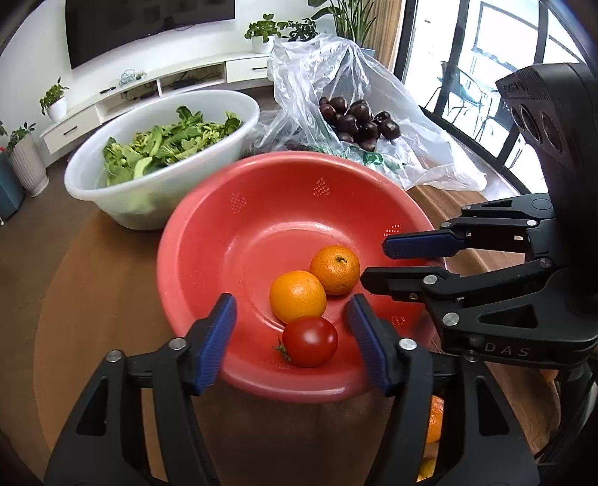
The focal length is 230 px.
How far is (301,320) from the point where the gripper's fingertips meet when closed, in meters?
0.015

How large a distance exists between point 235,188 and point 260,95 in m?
1.970

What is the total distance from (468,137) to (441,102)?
0.484m

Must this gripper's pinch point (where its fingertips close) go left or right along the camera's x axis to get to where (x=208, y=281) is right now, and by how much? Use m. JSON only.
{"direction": "left", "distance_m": 0.058}

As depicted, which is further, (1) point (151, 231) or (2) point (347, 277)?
(1) point (151, 231)

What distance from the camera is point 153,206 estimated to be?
166 mm

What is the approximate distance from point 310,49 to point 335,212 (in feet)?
0.646

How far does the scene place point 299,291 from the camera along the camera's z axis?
144mm

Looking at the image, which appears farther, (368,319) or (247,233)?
(247,233)

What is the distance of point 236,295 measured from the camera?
0.551 ft

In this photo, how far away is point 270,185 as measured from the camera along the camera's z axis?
20.0cm

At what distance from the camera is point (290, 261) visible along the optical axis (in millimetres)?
195

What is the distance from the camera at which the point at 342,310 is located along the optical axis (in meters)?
0.166

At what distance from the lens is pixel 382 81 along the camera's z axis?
0.865 feet

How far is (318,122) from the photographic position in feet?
0.671

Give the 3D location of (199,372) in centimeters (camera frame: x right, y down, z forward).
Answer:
(-3.1, 4.5, 6.3)

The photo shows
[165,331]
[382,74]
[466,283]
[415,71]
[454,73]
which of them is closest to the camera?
[466,283]

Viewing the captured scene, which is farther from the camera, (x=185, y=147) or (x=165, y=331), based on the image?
(x=185, y=147)

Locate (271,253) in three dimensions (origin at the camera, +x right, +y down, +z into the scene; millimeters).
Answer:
(-18, 12, 198)

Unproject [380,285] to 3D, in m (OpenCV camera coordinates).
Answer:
(0.052, 0.027, 0.129)

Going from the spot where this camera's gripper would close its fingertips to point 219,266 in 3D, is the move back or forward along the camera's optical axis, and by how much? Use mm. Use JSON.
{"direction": "forward", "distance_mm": 43}

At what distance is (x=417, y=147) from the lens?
271mm

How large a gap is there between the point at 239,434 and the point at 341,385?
0.285ft

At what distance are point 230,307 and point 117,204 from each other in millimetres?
136

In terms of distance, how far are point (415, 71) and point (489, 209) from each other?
274.4 centimetres

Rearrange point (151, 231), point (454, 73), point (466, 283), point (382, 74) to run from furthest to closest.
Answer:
point (454, 73)
point (382, 74)
point (151, 231)
point (466, 283)

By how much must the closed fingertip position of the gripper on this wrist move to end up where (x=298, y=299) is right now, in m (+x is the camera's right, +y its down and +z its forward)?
(0.004, 0.003, 0.011)
